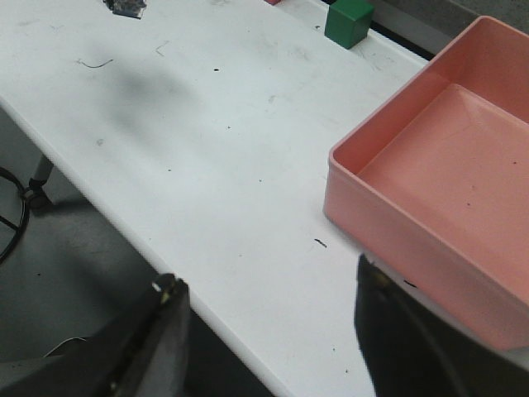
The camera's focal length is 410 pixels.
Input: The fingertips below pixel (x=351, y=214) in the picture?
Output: Yes.
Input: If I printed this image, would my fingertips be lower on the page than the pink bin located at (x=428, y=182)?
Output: Yes.
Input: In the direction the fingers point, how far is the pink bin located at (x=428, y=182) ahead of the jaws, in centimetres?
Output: 36 cm.
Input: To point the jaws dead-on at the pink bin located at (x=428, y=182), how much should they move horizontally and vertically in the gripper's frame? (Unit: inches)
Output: Right: 7 in, down: 4 in.
